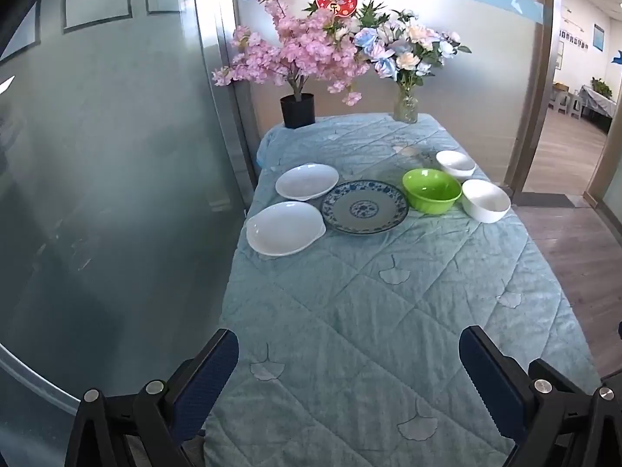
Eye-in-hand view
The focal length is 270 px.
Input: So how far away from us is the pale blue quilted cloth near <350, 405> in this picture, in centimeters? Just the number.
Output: 29.4
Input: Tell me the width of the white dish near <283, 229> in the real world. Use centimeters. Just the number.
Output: 15.5
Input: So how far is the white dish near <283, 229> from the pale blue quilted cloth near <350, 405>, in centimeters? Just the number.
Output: 35.1
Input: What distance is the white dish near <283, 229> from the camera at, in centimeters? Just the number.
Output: 51.9
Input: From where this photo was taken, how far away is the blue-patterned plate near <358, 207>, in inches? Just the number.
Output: 21.8
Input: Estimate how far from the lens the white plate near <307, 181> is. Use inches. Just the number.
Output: 24.8
